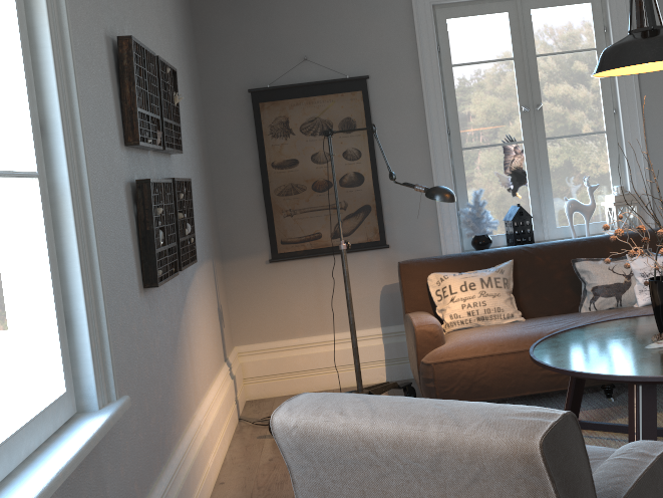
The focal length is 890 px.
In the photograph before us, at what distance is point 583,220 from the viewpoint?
591 cm

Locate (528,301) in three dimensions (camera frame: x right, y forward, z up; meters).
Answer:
(1.16, 5.23, -0.31)

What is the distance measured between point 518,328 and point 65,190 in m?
2.89

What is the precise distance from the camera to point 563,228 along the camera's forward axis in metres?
5.91

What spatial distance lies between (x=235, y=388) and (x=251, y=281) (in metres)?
0.77

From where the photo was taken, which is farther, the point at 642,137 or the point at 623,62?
the point at 642,137

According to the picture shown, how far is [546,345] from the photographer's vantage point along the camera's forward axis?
4036 mm

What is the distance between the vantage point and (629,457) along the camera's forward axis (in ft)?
7.52

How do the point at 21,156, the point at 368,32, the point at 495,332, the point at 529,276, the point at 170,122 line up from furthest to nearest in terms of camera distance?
the point at 368,32, the point at 529,276, the point at 495,332, the point at 170,122, the point at 21,156

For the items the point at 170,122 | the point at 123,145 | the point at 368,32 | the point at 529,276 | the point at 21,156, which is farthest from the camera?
the point at 368,32

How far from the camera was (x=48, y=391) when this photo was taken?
8.51 ft

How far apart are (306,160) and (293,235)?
0.50m

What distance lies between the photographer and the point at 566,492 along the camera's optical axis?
1.87 m

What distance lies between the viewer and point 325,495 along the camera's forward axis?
230 centimetres

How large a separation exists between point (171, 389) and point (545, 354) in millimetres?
1594

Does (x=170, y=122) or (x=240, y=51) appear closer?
(x=170, y=122)

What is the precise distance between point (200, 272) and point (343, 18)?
6.64 ft

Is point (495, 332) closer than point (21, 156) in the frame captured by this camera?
No

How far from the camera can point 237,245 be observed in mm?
5863

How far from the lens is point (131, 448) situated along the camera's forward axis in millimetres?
2983

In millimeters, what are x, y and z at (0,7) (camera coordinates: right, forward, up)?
(-932, 2514, 680)

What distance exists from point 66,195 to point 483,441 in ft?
4.52

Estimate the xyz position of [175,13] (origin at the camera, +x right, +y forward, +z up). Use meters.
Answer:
(-0.89, 5.03, 1.34)
